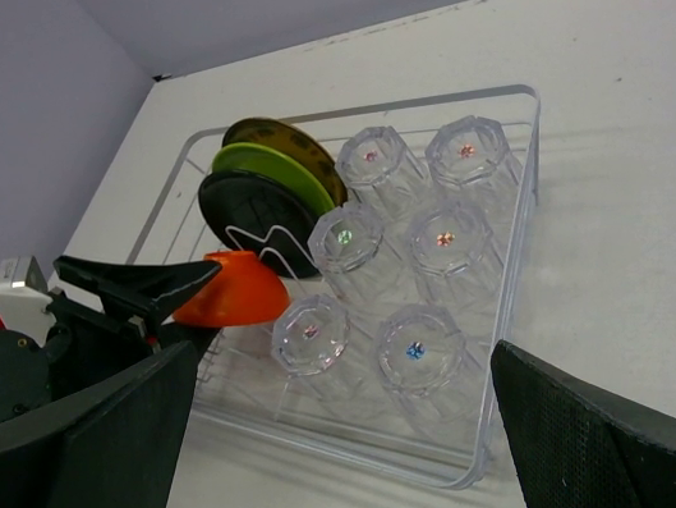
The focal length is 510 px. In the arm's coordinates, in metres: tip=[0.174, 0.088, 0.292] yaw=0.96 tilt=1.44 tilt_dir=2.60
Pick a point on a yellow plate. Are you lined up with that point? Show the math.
Yellow plate: at (276, 134)
Where the gripper would land if it went straight down: (526, 477)
Offset right in the picture ≈ -0.148 m
Offset up in the picture ≈ 0.295 m
Picture right, in the arm's axes = (cos(yaw), sin(yaw)) = (cos(0.96), sin(0.96)) = (0.574, 0.819)
Picture up, in the arm's axes = (-sin(yaw), cos(yaw)) = (-0.819, 0.574)
Move = offset right × picture right + offset up × picture up = -0.148 × (0.574, 0.819) + 0.295 × (-0.819, 0.574) = (-0.327, 0.048) m
Target = tip + move = (0.174, 0.088) + (-0.327, 0.048) = (-0.153, 0.136) m
Length of the move = √((-0.327)² + 0.048²) = 0.331 m
Lined up (within 0.02 m)? 0.331 ≥ 0.02, so no
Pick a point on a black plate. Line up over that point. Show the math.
Black plate: at (242, 198)
Where the gripper would land if it went straight down: (526, 477)
Offset right in the picture ≈ -0.198 m
Offset up in the picture ≈ 0.252 m
Picture right, in the arm's axes = (cos(yaw), sin(yaw)) = (cos(0.96), sin(0.96)) = (0.574, 0.819)
Picture up, in the arm's axes = (-sin(yaw), cos(yaw)) = (-0.819, 0.574)
Move = offset right × picture right + offset up × picture up = -0.198 × (0.574, 0.819) + 0.252 × (-0.819, 0.574) = (-0.320, -0.018) m
Target = tip + move = (0.174, 0.088) + (-0.320, -0.018) = (-0.146, 0.070) m
Length of the move = √((-0.320)² + (-0.018)²) = 0.321 m
Lined up to begin with (within 0.02 m)? 0.321 ≥ 0.02, so no
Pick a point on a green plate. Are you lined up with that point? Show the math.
Green plate: at (239, 156)
Where the gripper would land if it went straight down: (526, 477)
Offset right in the picture ≈ -0.185 m
Offset up in the picture ≈ 0.278 m
Picture right, in the arm's axes = (cos(yaw), sin(yaw)) = (cos(0.96), sin(0.96)) = (0.574, 0.819)
Picture up, in the arm's axes = (-sin(yaw), cos(yaw)) = (-0.819, 0.574)
Move = offset right × picture right + offset up × picture up = -0.185 × (0.574, 0.819) + 0.278 × (-0.819, 0.574) = (-0.334, 0.008) m
Target = tip + move = (0.174, 0.088) + (-0.334, 0.008) = (-0.160, 0.096) m
Length of the move = √((-0.334)² + 0.008²) = 0.334 m
Lined up (within 0.02 m)? 0.334 ≥ 0.02, so no
